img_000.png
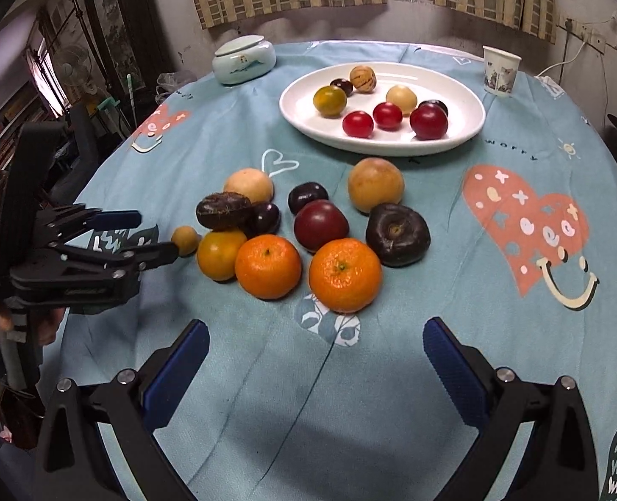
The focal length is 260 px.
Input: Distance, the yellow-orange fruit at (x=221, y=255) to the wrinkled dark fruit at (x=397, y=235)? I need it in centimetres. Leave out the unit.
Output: 12.3
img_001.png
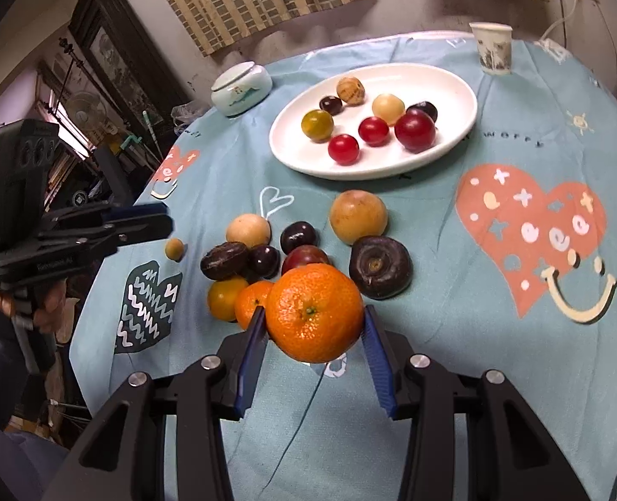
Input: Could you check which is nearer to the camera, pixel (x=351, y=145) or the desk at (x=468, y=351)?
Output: desk at (x=468, y=351)
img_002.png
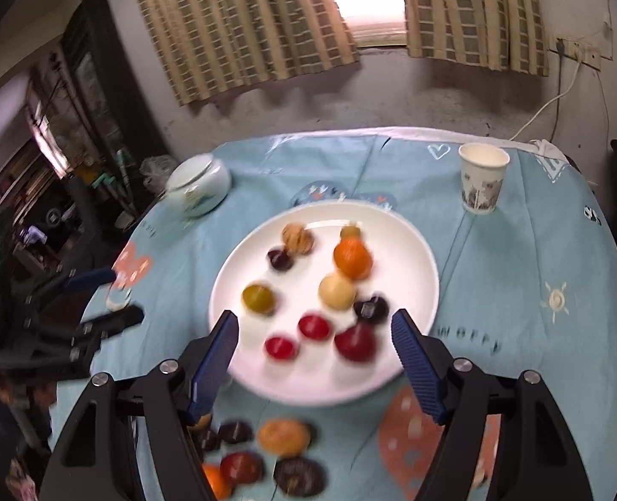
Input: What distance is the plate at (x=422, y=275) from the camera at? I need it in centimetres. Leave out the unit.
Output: 25.2
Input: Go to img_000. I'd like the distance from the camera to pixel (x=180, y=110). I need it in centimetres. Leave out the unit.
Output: 40.8
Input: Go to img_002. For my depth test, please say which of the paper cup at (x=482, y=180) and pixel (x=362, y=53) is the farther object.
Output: pixel (x=362, y=53)
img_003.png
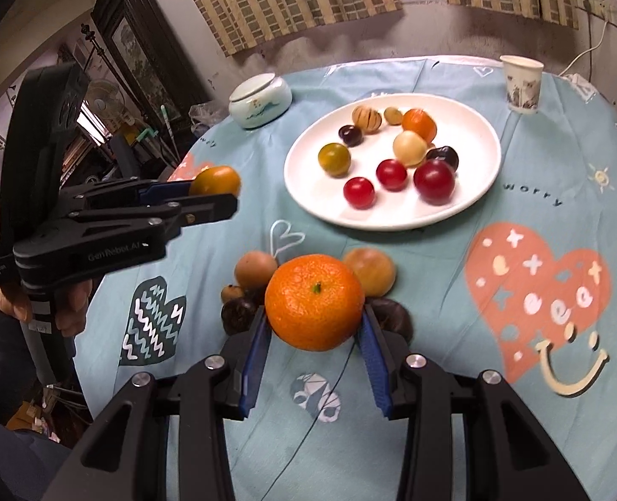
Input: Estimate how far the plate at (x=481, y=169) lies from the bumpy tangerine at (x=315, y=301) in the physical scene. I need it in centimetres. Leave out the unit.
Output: 23.1
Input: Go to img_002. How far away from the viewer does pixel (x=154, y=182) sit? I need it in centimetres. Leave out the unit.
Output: 108.6
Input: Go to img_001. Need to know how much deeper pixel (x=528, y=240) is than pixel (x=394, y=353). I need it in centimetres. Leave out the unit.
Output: 6.7
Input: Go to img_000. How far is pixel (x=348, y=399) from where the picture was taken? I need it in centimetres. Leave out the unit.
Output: 13.7
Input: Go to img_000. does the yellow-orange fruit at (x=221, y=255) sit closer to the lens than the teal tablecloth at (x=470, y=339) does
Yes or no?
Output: No.
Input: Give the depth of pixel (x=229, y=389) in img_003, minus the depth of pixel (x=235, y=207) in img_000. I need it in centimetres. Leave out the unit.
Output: -10.8
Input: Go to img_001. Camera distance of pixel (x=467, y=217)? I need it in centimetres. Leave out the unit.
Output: 18.0
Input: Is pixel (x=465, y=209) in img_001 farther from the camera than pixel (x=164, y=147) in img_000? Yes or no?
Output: No.
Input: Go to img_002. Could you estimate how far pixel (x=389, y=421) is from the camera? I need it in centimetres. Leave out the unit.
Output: 18.7
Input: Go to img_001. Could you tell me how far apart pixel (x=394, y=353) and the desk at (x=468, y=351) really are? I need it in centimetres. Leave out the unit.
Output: 10.0
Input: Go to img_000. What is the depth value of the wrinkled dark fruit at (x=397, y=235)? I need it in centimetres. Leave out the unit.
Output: 17.0
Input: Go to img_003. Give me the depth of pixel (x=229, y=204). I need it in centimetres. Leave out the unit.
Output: 16.3
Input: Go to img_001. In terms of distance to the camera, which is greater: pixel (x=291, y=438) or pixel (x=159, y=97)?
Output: pixel (x=159, y=97)
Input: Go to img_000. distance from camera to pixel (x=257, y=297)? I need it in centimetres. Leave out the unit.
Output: 17.0
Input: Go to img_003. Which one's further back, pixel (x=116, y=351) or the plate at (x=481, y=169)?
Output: pixel (x=116, y=351)
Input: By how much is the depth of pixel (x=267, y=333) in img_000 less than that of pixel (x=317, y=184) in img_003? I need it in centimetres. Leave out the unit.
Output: 13.2
